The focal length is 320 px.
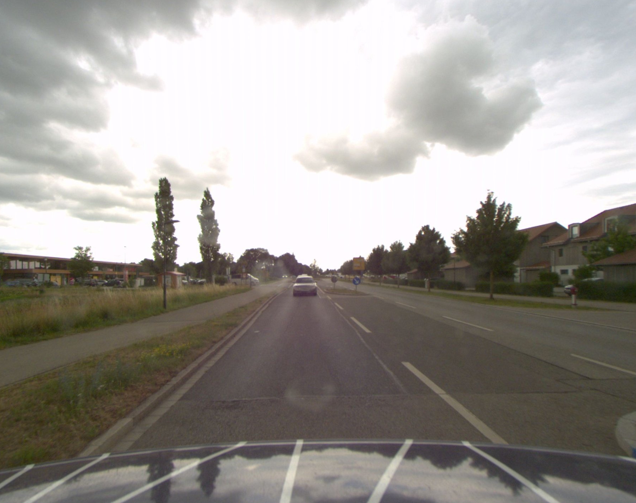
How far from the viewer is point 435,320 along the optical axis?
1145cm

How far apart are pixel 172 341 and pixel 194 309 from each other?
8808 mm

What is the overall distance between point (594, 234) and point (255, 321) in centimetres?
4646

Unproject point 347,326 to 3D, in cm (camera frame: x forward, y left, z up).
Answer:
(1027, -92, -243)

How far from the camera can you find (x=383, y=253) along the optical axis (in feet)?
188

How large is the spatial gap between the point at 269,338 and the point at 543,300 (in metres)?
22.6

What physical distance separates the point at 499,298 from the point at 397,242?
21.9m

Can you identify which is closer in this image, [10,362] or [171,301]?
[10,362]

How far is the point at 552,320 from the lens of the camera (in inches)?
468

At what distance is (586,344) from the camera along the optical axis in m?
7.69

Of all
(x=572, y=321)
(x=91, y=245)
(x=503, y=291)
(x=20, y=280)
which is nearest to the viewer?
(x=572, y=321)

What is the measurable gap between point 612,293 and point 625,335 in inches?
576

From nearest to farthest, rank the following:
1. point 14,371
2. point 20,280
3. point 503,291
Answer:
1. point 14,371
2. point 503,291
3. point 20,280

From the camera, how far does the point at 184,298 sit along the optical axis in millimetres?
18004

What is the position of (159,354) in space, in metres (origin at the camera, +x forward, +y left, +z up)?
(6.05, 3.15, -2.03)

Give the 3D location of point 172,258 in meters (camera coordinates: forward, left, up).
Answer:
(50.59, 23.42, -1.17)

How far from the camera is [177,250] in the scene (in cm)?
5165

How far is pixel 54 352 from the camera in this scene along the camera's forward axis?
6.81 metres

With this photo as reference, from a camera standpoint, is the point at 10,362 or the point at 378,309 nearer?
the point at 10,362

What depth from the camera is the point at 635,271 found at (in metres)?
20.8

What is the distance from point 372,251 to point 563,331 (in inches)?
1916

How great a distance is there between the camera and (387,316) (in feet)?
40.9

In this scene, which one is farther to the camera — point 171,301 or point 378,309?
point 171,301
